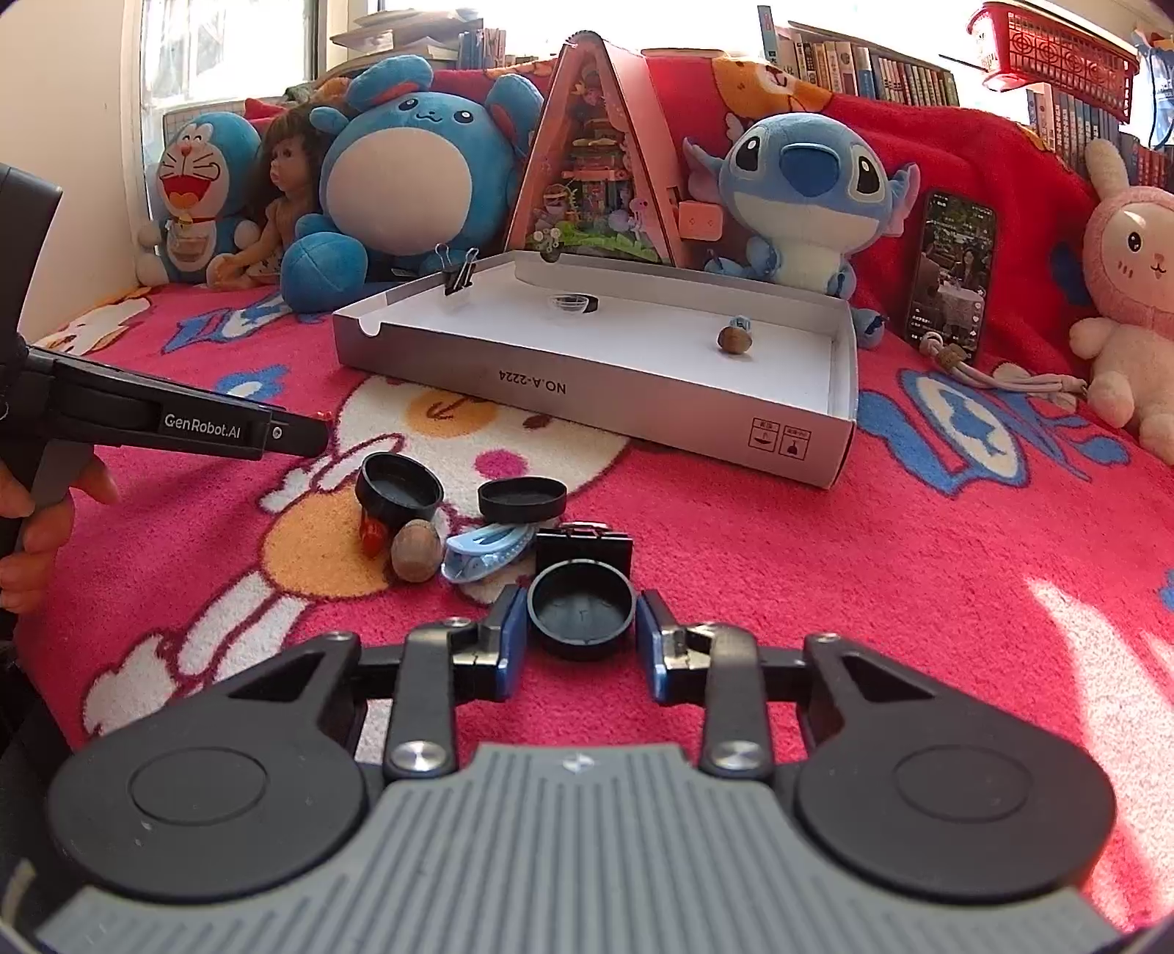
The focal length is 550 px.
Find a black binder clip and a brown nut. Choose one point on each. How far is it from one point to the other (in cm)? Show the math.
Black binder clip: pixel (583, 547), depth ≈ 18.2 cm
Brown nut: pixel (417, 561), depth ≈ 17.4 cm
Difference in the image plane ≈ 5.5 cm
Depth difference = 18.2 − 17.4 = 0.8 cm
Straight-line distance = √(difference in the image plane² + depth difference²) = √(5.5² + 0.8²) = 5.6 cm
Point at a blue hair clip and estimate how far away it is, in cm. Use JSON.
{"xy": [488, 554], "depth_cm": 17.6}
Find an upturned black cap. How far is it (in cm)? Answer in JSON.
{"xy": [581, 605], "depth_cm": 16.9}
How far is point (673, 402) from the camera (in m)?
0.24
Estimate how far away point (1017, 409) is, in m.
0.31
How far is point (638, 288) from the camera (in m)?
0.44
